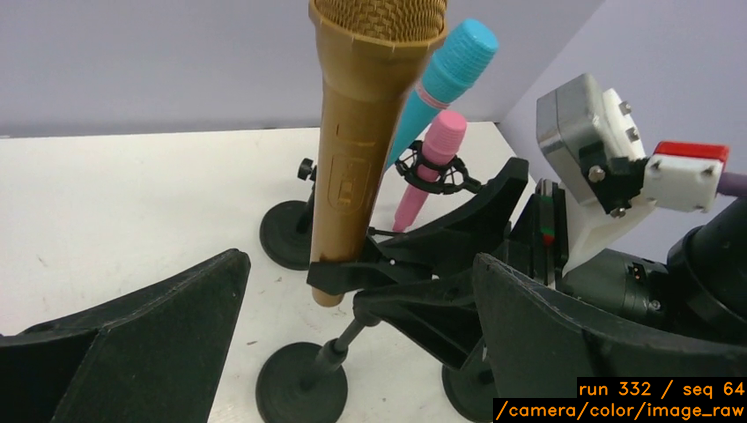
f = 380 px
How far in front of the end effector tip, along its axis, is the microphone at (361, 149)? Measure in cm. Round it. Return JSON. {"result_cm": 4}
